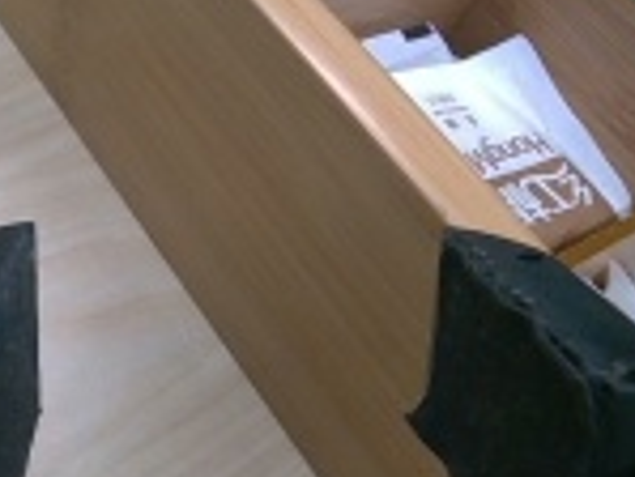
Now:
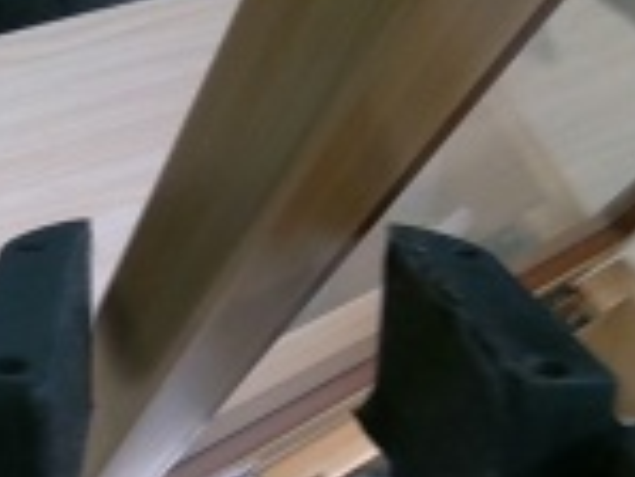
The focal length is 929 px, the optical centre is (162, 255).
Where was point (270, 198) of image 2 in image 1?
moved
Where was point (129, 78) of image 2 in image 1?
out of view
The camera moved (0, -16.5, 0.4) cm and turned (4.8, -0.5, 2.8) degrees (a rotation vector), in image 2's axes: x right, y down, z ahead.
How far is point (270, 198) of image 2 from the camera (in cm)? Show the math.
Same point in image 1: it moved, so can't triangulate
Depth ≈ 8.8 cm
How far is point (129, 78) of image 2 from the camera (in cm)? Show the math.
Same point in image 1: out of view, so can't triangulate
Depth ≈ 43.6 cm
